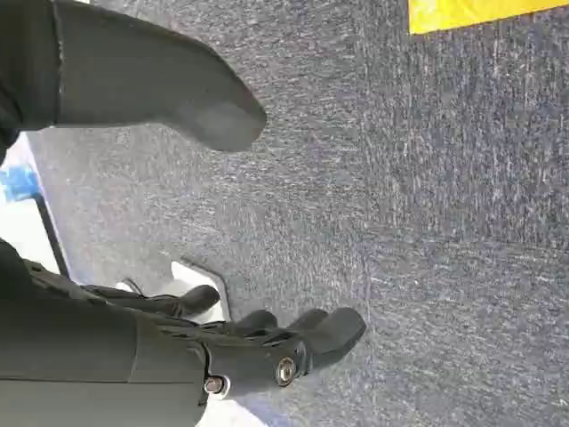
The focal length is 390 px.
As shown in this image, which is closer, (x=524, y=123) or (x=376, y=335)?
(x=524, y=123)

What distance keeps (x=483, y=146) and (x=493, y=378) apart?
1.308 feet

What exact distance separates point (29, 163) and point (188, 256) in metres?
2.061

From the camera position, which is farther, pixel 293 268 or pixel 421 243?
pixel 293 268

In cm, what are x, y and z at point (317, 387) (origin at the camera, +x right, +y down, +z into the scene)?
(8.6, 45.9, 101.6)

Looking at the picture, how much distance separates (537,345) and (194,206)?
0.911 metres

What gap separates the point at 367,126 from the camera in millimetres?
693

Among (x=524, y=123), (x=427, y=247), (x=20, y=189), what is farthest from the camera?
(x=20, y=189)

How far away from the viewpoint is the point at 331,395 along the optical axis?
3.237 ft

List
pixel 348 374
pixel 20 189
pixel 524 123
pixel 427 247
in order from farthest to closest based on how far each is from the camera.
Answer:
pixel 20 189 → pixel 348 374 → pixel 427 247 → pixel 524 123

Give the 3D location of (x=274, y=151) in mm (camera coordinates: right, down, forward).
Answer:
(-24, -139, 868)

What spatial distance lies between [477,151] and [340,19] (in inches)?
12.52

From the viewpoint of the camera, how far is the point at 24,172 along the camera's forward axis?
2618 millimetres

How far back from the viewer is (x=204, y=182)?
3.615 feet

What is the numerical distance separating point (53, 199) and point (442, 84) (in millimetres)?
2410

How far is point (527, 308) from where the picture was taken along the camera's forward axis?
1.984 ft

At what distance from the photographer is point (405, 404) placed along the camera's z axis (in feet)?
2.704

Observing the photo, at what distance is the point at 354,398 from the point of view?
932mm

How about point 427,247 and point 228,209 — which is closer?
point 427,247

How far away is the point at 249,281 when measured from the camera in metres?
1.093

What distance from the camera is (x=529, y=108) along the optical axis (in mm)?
528

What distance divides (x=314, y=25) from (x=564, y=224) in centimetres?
50.7

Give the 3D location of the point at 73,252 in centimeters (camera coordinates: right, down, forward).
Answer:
(-133.5, 24.5, 233.5)
